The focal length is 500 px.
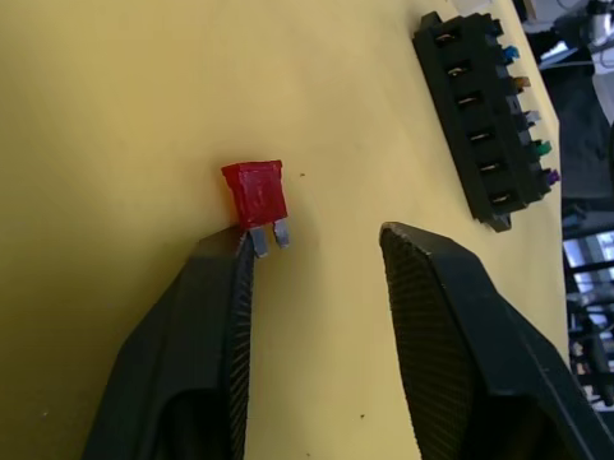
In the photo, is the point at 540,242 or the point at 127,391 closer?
the point at 127,391

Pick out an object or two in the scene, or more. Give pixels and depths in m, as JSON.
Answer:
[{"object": "red fuse", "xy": [254, 191], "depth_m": 0.101}]

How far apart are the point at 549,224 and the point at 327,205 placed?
1.035 ft

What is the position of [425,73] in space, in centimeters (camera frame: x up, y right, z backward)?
(7.5, 5.6, -23.5)

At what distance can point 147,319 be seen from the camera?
0.065 m

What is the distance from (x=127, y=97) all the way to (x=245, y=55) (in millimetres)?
40

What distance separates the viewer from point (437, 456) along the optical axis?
0.073 metres

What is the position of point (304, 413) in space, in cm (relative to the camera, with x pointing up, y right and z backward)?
(-3.7, -0.1, -10.2)

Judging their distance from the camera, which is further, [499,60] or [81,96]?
[499,60]

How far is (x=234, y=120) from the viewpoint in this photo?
109 millimetres

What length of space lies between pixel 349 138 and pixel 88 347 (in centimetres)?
10.2

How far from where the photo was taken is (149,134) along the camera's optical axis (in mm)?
89

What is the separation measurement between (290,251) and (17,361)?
0.201ft

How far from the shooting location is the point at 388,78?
197 millimetres

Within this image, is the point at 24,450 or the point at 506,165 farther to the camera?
the point at 506,165

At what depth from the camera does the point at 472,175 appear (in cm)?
23.3

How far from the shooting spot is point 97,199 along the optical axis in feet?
0.256

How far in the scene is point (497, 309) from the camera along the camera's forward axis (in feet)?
0.224
